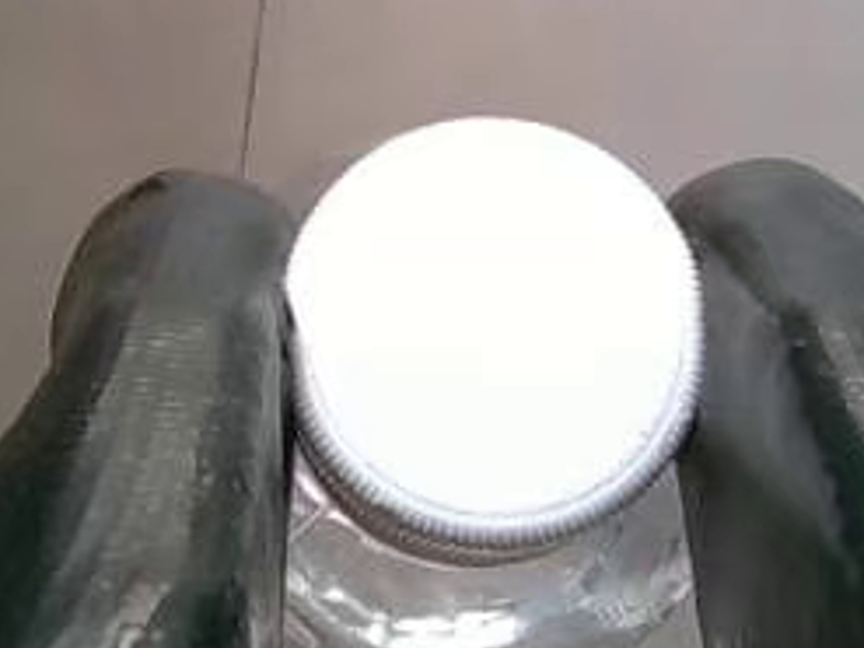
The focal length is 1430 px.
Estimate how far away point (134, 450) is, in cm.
6.3
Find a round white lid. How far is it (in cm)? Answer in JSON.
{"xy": [491, 285], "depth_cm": 8.6}
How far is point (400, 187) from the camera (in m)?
0.09
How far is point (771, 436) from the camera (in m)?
0.07
